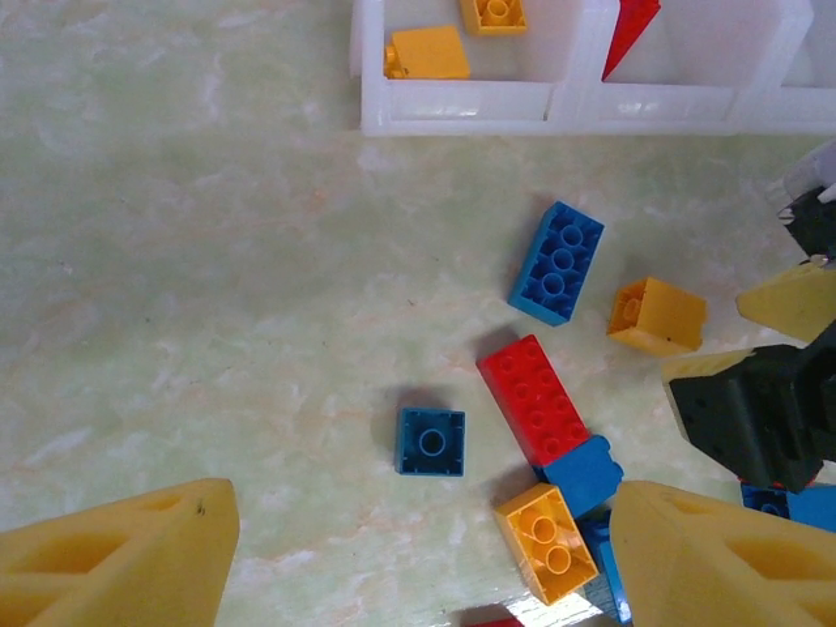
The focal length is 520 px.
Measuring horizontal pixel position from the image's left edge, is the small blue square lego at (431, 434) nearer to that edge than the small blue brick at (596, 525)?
Yes
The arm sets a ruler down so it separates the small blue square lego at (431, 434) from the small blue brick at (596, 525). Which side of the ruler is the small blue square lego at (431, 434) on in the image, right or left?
Left
